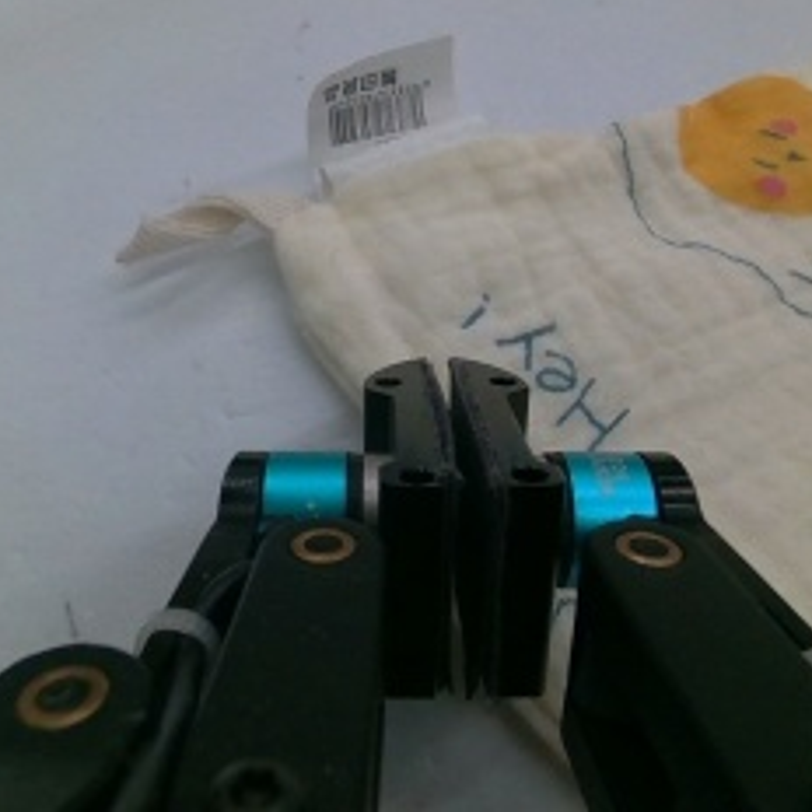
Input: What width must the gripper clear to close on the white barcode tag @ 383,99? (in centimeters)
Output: 1.6 cm
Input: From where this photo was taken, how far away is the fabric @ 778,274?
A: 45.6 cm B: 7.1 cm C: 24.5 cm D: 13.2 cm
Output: D
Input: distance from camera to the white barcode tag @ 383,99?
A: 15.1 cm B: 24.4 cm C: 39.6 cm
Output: A
